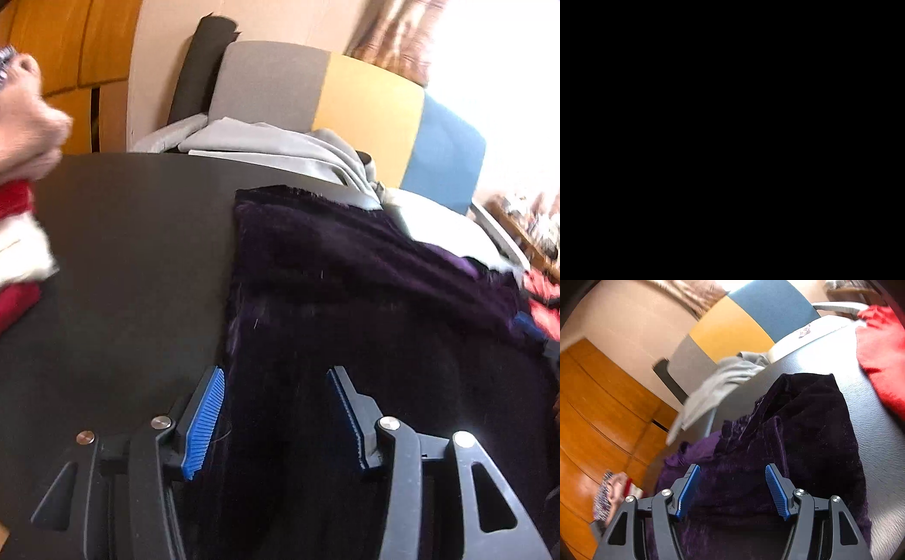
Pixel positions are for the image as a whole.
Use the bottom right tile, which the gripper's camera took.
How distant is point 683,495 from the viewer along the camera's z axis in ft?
0.241

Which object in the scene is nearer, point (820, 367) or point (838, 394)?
point (838, 394)

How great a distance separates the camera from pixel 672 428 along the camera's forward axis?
2.732ft

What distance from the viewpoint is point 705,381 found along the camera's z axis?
0.765 meters

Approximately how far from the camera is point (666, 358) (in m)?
1.023

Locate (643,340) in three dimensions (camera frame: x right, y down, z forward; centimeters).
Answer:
(-85.9, -87.7, 85.3)

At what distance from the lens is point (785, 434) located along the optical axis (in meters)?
0.135

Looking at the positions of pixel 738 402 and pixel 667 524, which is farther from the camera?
pixel 738 402

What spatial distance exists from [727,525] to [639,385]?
5.515 feet

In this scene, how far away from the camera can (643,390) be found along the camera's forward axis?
1270 millimetres

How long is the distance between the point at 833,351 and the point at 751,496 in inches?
10.17

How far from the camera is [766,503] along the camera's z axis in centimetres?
11.5

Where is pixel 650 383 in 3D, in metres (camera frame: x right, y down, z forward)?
(-0.939, -0.546, 1.253)

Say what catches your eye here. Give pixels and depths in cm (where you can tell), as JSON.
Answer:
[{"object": "red garment", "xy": [881, 351]}, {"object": "desk", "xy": [879, 435]}, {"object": "wooden cabinet", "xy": [603, 400]}, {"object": "grey clothes", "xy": [715, 387], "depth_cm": 65.6}]

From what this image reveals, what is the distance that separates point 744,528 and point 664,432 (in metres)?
1.372

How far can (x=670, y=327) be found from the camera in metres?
0.791

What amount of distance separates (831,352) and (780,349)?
16.19 inches

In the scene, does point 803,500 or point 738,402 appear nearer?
point 803,500
